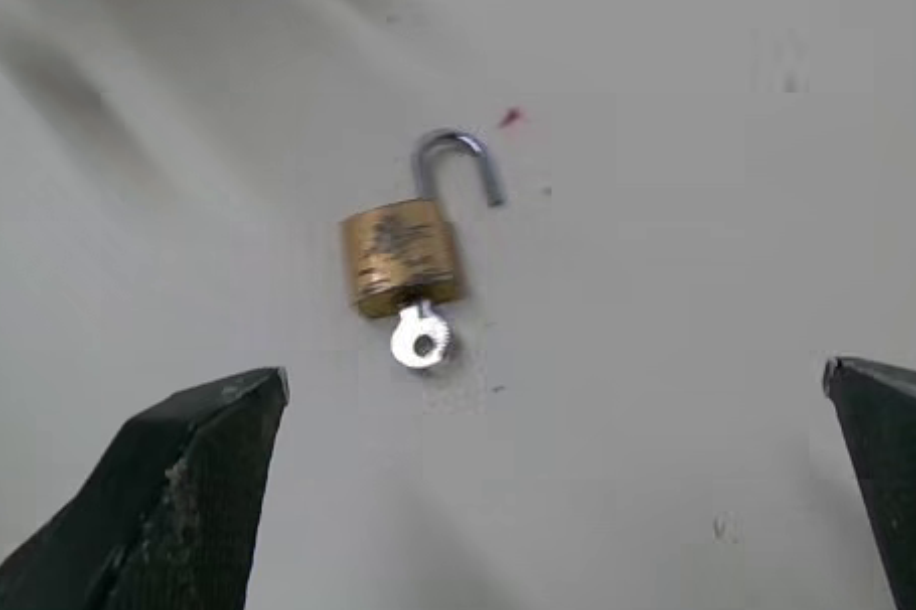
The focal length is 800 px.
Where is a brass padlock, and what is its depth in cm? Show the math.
Pixel: (399, 246)
Edge pixels: (349, 217), (458, 258)
Size in the image = √((458 - 349)² + (258 - 217)²) = 116 px
Physical size ≈ 2.8 cm
Distance from the camera = focal length × physical size / size in the image = 800 × 2.8 / 116 = 19.3 cm
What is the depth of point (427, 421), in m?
0.17
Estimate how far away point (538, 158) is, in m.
0.20
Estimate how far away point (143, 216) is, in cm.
20.7
